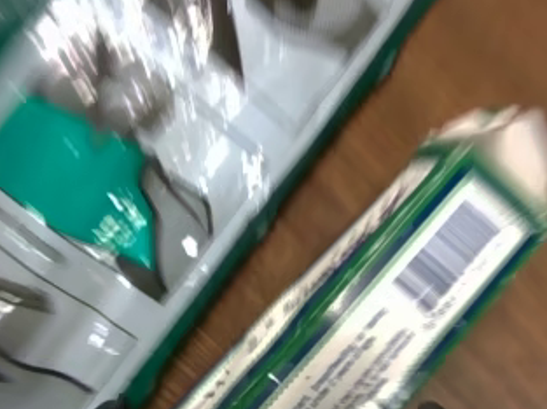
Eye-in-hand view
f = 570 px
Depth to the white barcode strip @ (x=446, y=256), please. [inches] 4.3 in.
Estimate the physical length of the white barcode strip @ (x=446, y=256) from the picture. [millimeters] 21 mm.
